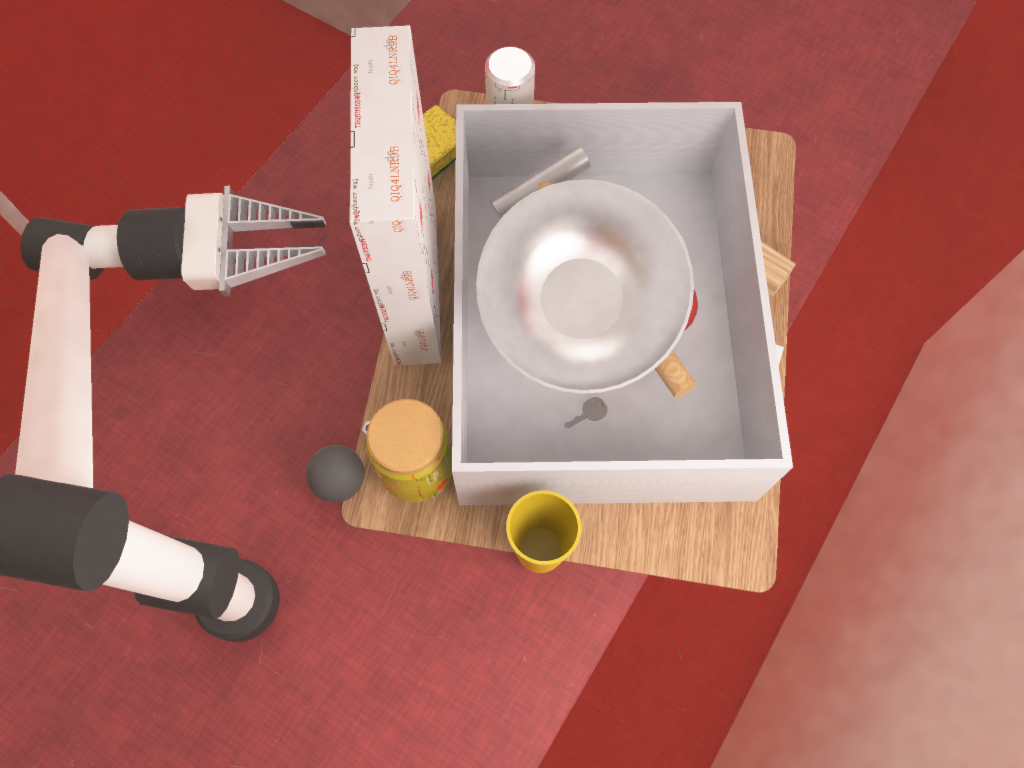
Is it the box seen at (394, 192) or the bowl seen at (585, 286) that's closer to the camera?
the box
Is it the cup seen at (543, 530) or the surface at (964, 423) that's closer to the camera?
the cup seen at (543, 530)
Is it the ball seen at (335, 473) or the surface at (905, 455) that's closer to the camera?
the ball seen at (335, 473)
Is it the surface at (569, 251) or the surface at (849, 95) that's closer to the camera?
the surface at (569, 251)
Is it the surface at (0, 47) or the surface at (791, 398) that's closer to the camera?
the surface at (791, 398)
